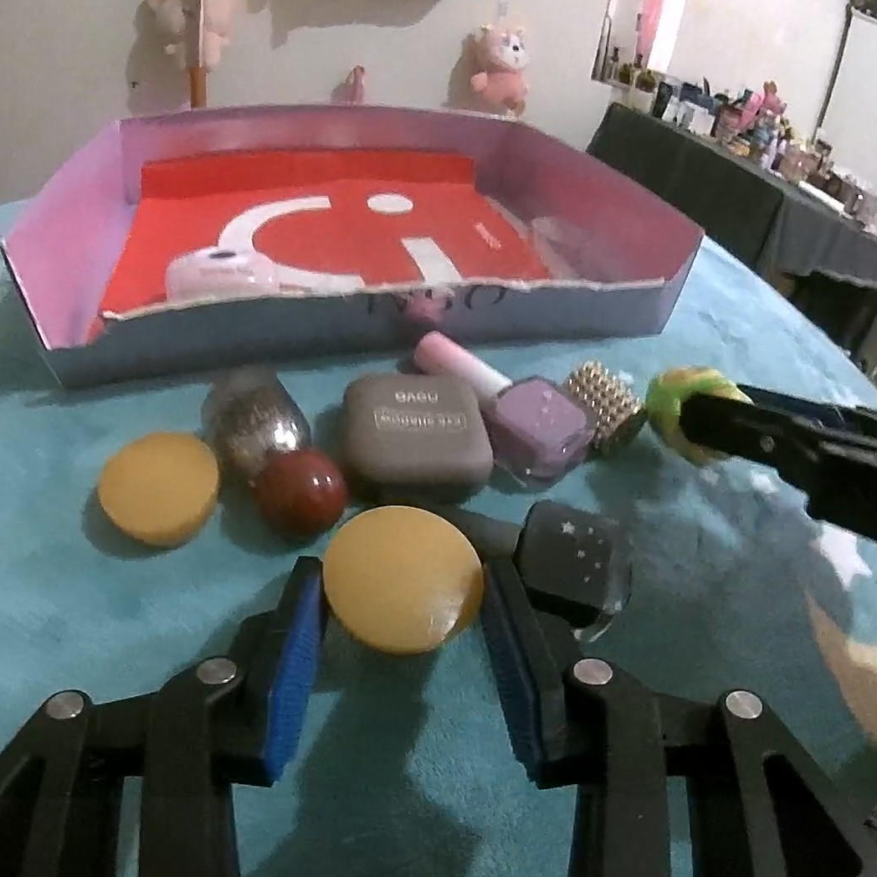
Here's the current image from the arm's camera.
Before I pick it up, is the grey eye shadow case wider than 8.1 centimetres? (yes/no)
Answer:
No.
Camera-to-yellow disc at column 402, row 577 range (centimeters)? Round it.
Answer:
11 centimetres.
Where along the depth axis is the grey eye shadow case, counting from the camera (centimeters)? Round it.
Answer:
16 centimetres.
Does a 4.6 centimetres opening suffice to grasp the red ball across its width? (yes/no)
Answer:
Yes.
